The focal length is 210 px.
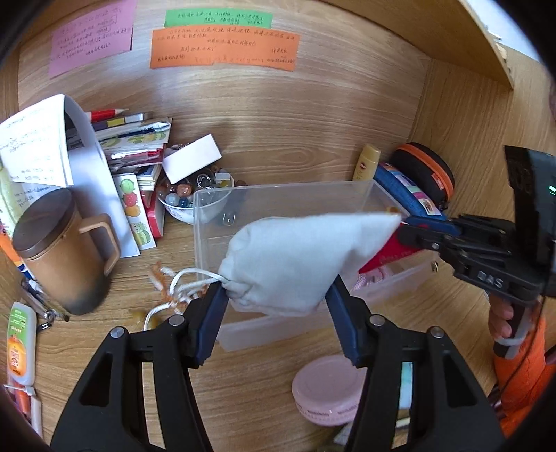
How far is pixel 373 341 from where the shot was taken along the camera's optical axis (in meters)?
0.064

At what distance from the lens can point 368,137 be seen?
0.388 meters

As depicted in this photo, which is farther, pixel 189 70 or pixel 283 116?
pixel 283 116

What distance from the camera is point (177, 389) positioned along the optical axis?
4.2cm

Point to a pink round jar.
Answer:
[326,393]

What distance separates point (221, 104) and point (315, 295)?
0.930 feet

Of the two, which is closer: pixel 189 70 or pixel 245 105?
pixel 189 70

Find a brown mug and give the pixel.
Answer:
(62,250)

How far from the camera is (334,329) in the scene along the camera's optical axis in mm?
199

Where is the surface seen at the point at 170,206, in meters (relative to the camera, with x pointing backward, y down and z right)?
(-0.234, -0.022, -0.130)

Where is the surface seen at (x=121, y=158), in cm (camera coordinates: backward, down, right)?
(-16.2, -6.6, -15.5)

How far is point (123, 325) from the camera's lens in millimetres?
161

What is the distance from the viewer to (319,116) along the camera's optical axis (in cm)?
32.8

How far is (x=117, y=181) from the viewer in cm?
17.4

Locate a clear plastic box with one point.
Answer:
(278, 189)

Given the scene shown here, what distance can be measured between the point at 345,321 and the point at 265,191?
7.72 inches

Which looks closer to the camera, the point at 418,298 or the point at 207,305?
the point at 207,305

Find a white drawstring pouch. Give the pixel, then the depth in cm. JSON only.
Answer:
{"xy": [295, 261], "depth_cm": 9.8}

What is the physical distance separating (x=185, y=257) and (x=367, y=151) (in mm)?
360

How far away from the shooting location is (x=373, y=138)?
1.290 ft

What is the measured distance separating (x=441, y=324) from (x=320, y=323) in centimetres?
18.5
